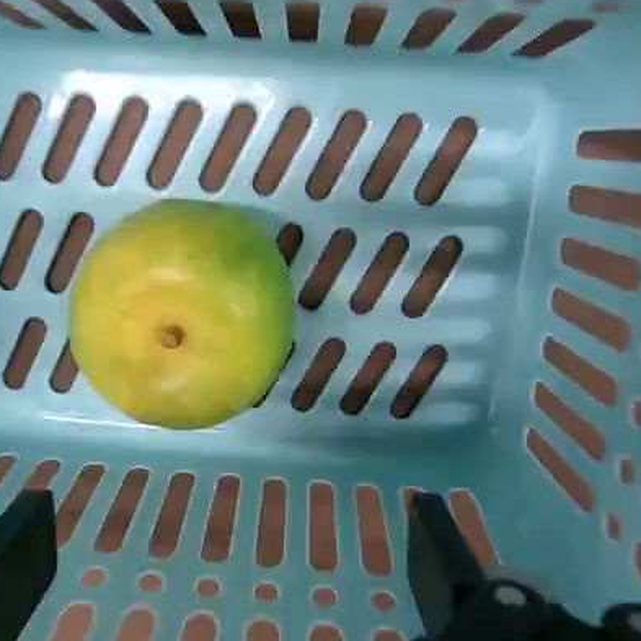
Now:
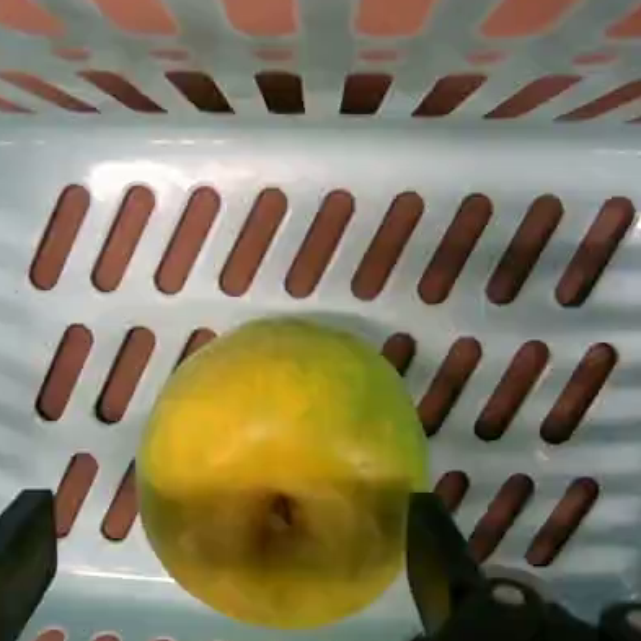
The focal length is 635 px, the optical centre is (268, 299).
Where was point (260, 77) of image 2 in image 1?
[158, 0]
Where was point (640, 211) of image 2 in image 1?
[481, 129]
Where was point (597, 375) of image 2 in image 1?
[446, 263]
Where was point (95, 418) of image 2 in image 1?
[44, 288]
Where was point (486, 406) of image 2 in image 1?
[359, 286]
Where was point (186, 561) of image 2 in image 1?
[103, 372]
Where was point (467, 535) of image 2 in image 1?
[342, 391]
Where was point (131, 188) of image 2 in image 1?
[75, 96]
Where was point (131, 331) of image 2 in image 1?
[74, 216]
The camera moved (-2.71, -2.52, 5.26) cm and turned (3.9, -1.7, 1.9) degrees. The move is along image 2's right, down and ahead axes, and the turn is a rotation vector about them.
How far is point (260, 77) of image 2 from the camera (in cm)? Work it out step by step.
Same point in image 1: (158, 0)
Lens distortion: small
With the camera's turn undone = (158, 0) rotated by (-3.9, 1.7, -1.9) degrees = (171, 56)
Parallax in x = 171 − 260 = -89 px
Pixels from centre = 171 − 268 = -97 px
Depth = (focal length × move right − pixels from centre × move ahead) / parallax = (635 × (-2.71) − (-97) × 5.26) / (-89) = (-1720.85 − (-510.22)) / (-89) = -1210.63 / (-89) = 13.6 cm
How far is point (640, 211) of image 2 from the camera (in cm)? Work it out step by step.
Same point in image 1: (481, 129)
Lens distortion: small
With the camera's turn undone = (481, 129) rotated by (-3.9, 1.7, -1.9) degrees = (494, 166)
Parallax in x = 494 − 640 = -146 px
Pixels from centre = 494 − 268 = 226 px
Depth = (focal length × move right − pixels from centre × move ahead) / parallax = (635 × (-2.71) − 226 × 5.26) / (-146) = (-1720.85 − 1188.76) / (-146) = -2909.61 / (-146) = 19.9 cm
